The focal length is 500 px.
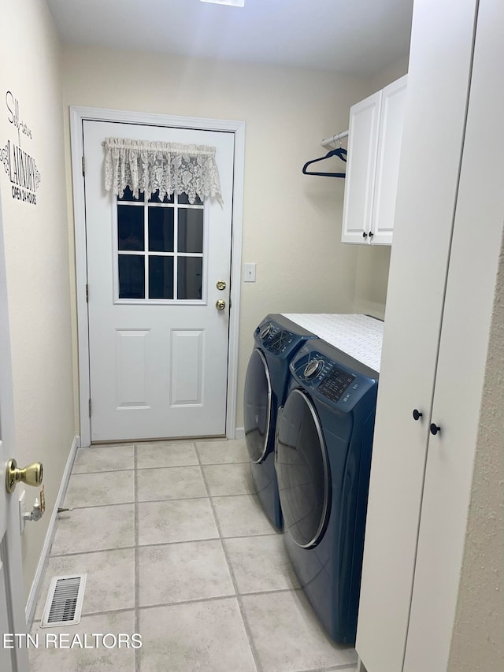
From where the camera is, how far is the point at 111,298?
119 inches

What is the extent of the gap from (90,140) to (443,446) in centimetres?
259

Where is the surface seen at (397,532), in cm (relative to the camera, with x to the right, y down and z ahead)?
(37, 50, 126)

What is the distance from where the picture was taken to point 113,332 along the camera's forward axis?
3.09 meters

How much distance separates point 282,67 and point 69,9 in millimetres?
1220

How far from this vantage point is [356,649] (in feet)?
4.99

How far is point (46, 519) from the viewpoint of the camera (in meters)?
2.12

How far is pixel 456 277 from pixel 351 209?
67.4 inches

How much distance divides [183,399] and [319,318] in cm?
112

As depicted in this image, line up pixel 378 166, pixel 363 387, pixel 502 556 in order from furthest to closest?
pixel 378 166, pixel 363 387, pixel 502 556

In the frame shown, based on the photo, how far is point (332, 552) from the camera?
5.15ft

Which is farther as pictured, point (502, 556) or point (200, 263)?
point (200, 263)

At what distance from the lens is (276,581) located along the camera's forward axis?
1998 millimetres

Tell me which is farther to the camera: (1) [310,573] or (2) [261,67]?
(2) [261,67]

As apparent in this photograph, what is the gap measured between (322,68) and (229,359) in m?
1.87

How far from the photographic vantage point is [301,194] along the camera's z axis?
3.15 metres

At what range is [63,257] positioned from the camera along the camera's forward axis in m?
2.68

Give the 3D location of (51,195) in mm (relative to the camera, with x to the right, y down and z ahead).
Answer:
(-940, -657, 2332)

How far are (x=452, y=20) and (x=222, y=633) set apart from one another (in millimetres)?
1889

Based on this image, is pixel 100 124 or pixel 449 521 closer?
pixel 449 521

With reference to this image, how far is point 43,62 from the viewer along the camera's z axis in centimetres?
217

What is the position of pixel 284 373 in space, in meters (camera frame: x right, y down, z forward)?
(0.14, 0.16, 2.12)

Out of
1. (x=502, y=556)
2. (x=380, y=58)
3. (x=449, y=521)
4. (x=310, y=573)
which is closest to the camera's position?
(x=502, y=556)
